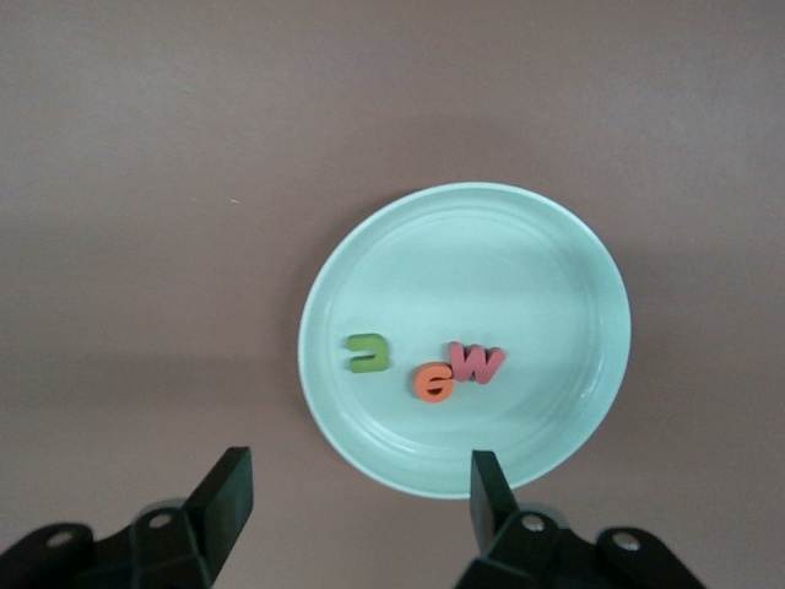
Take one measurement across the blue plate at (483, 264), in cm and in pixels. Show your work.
Physical size: about 19.7 cm
Opposite edges: (301, 375), (627, 302)
Size in pixels = sqrt((627 - 301)^2 + (375 - 302)^2) = 334 px
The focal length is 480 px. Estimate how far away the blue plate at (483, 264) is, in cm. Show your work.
Depth = focal length * physical size / size in pixels = 480 * 19.7 / 334 = 28.3 cm
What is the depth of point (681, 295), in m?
0.309
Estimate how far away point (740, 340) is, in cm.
31.9
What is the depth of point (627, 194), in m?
0.290
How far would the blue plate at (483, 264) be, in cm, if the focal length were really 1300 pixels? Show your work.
Depth = focal length * physical size / size in pixels = 1300 * 19.7 / 334 = 76.7 cm
